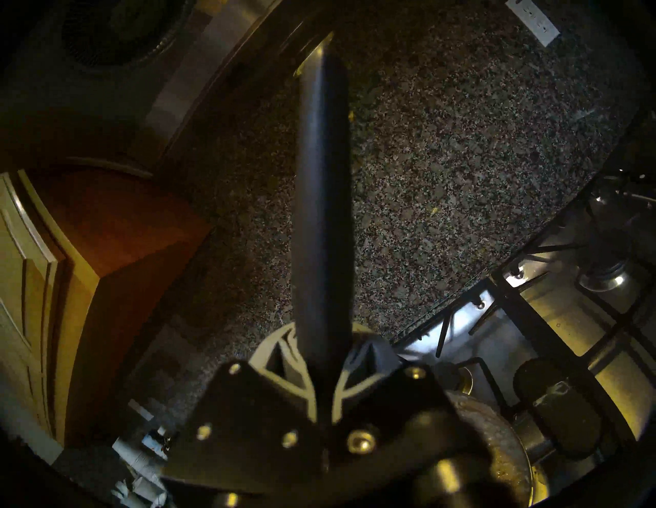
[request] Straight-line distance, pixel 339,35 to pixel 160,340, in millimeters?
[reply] 855 millimeters.
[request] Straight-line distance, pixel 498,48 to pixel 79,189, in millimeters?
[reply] 729 millimeters.
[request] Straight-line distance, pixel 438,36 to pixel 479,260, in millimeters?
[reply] 417 millimeters.
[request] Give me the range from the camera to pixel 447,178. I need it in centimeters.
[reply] 43.3 centimeters.
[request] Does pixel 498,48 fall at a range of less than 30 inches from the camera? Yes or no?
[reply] Yes.
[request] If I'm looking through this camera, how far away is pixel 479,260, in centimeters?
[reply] 47.1 centimeters.
